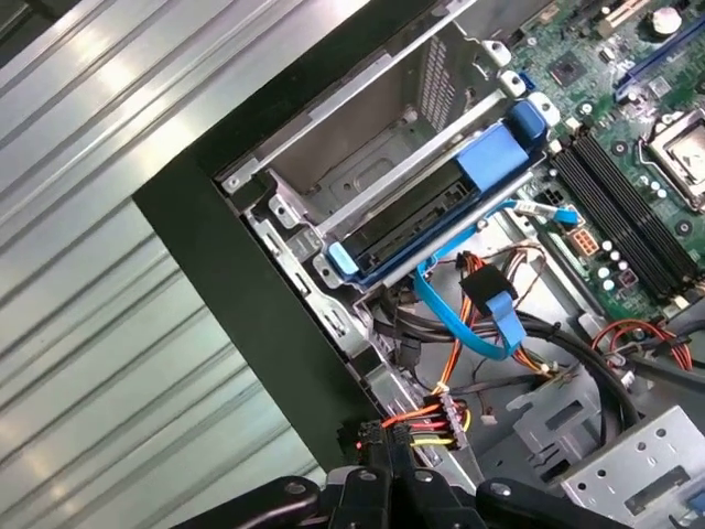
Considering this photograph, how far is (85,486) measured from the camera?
0.39 metres

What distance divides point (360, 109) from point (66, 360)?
1.123 ft

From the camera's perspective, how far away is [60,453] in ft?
1.28

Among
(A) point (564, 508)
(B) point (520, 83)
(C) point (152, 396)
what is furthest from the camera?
(C) point (152, 396)

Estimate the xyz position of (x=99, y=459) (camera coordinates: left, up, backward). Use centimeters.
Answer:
(22.6, -16.9, -38.6)

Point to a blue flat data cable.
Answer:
[451, 317]

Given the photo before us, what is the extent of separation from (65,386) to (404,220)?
36.4cm

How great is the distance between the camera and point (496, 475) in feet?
0.98

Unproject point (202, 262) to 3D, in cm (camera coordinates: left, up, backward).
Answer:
(6.7, 0.3, -19.4)

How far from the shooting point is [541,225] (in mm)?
332

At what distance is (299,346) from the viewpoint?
0.620 ft

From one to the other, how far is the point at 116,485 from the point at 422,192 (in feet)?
1.24

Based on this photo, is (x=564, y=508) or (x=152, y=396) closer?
(x=564, y=508)

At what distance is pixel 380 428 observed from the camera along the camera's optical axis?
0.16m

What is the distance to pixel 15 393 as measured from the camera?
1.302 ft

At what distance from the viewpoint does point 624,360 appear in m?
0.29

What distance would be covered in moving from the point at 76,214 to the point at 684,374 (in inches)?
18.69

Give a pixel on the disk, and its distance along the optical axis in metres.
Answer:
(413, 215), 0.204 metres

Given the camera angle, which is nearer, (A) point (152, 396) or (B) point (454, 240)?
(B) point (454, 240)
